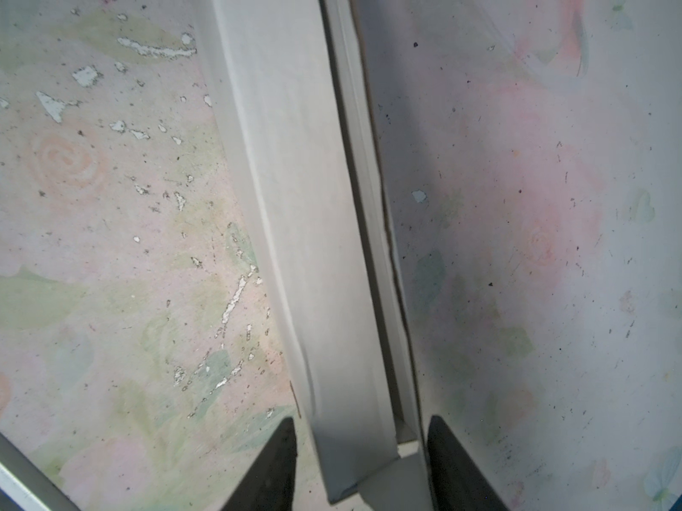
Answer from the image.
Operator: Tell me the distance between the camera and point (637, 411).
Options: 16.0 centimeters | 33.3 centimeters
Robot: 33.3 centimeters
Operator: If you measured from the camera, would the paper box at pixel (294, 221) or point (160, 213) be closer?
Options: the paper box at pixel (294, 221) | point (160, 213)
Robot: the paper box at pixel (294, 221)
Operator: Which has the larger distance to the camera, point (248, 277) or point (488, 342)?
Options: point (248, 277) | point (488, 342)
Robot: point (488, 342)
Operator: Depth of point (533, 390) from the viewer?
Options: 7.6 centimeters | 11.8 centimeters | 28.3 centimeters | 18.2 centimeters
Robot: 28.3 centimeters
